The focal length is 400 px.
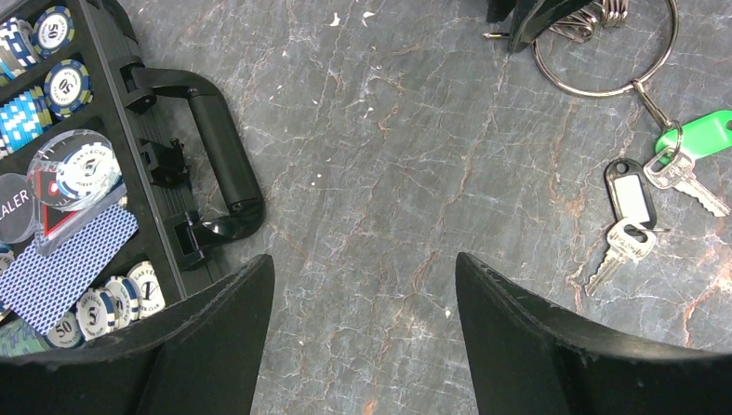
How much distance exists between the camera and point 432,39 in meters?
0.28

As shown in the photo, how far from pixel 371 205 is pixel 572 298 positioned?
143 mm

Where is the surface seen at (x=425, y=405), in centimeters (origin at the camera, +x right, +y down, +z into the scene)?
(4.0, 13.2, 26.5)

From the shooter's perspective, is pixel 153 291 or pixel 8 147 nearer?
pixel 153 291

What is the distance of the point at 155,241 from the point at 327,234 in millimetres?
112

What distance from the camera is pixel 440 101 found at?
280mm

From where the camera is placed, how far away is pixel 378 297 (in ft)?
0.91

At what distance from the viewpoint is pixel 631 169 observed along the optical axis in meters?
0.25

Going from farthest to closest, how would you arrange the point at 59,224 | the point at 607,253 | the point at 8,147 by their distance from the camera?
1. the point at 8,147
2. the point at 59,224
3. the point at 607,253

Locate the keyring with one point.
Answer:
[605, 95]

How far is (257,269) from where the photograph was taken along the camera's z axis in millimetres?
129

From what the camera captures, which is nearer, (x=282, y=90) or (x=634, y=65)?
(x=634, y=65)

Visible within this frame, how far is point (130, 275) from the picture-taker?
0.27 metres

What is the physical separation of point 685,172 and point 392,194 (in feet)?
0.59

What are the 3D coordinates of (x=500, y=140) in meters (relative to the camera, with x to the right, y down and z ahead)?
(0.090, -0.044, 0.269)

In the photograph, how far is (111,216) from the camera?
0.906ft

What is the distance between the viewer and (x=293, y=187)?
0.30 m

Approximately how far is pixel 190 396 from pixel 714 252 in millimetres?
288
